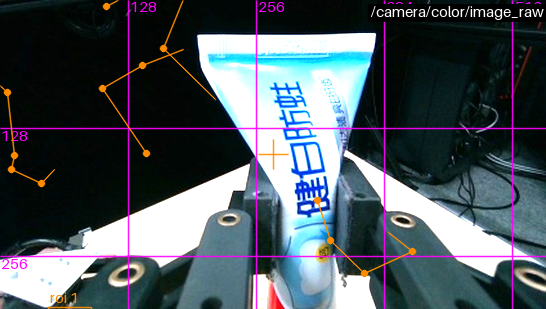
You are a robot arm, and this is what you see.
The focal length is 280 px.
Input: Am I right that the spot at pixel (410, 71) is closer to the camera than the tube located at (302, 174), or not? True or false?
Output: false
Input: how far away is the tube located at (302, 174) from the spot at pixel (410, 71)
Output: It comes to 132.2 centimetres.
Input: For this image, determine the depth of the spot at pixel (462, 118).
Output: Its depth is about 127.6 centimetres.
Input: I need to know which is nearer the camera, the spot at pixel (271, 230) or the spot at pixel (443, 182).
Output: The spot at pixel (271, 230) is nearer the lens.
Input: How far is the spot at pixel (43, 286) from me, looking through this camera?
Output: Looks like 25.4 centimetres.
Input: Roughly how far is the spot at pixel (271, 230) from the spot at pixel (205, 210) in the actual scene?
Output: Somewhere around 43.7 centimetres.
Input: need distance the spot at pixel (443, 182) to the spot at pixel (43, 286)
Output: Somewhere around 153.5 centimetres.
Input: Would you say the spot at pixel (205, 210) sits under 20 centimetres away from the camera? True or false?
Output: false
